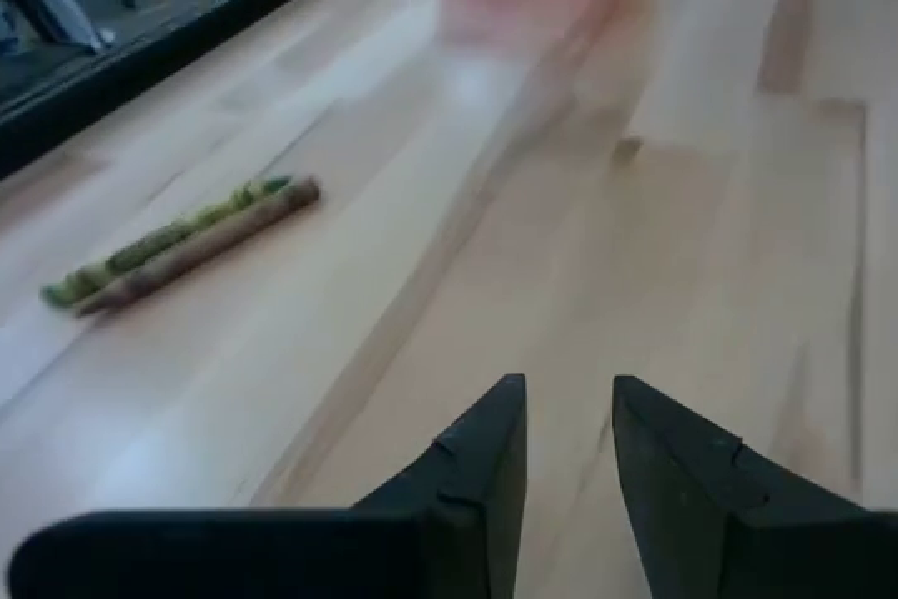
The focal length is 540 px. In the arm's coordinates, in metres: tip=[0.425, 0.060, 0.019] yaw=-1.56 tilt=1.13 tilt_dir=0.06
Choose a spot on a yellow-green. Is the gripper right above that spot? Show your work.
Yellow-green: at (93, 275)
Spot straight below the gripper: (575, 459)
Error right in the image ≈ -0.161 m
Error up in the image ≈ 0.073 m
Image right, in the arm's axes = (cos(yaw), sin(yaw)) = (cos(-1.56), sin(-1.56)) = (0.011, -1.000)
Image up, in the arm's axes = (-sin(yaw), cos(yaw)) = (1.000, 0.011)
Move = error right * image right + error up * image up = -0.161 * (0.011, -1.000) + 0.073 * (1.000, 0.011) = (0.071, 0.162) m
New position = tip + move = (0.425, 0.060) + (0.071, 0.162) = (0.496, 0.222) m
Distance to move = sqrt(0.071^2 + 0.162^2) = 0.177 m
Lined up (within 0.02 m)? 0.177 >= 0.02, so no
